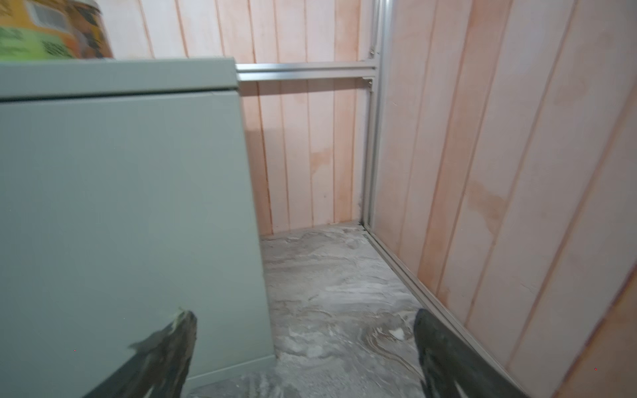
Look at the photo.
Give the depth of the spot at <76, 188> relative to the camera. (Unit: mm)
It's about 178 mm away.
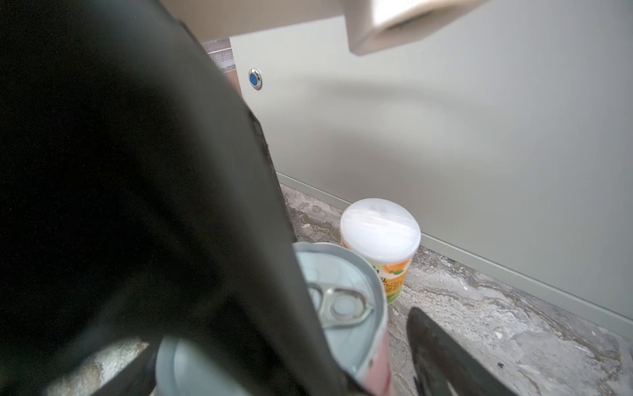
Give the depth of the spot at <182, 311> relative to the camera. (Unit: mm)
It's about 27 mm away.
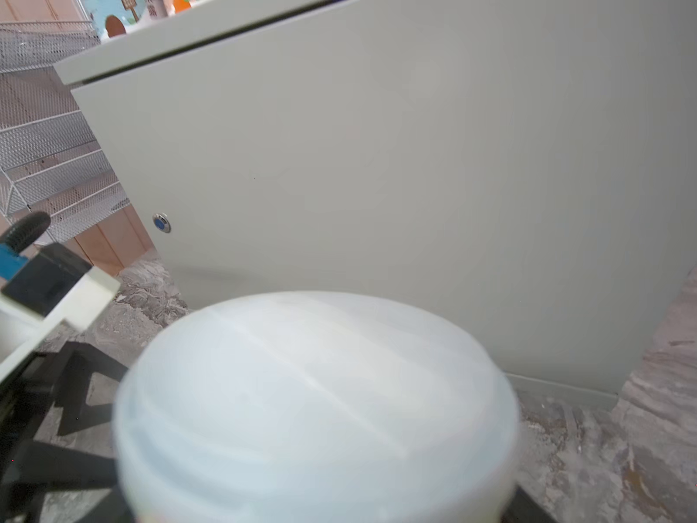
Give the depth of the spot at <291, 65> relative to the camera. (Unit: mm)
It's about 208 mm away.
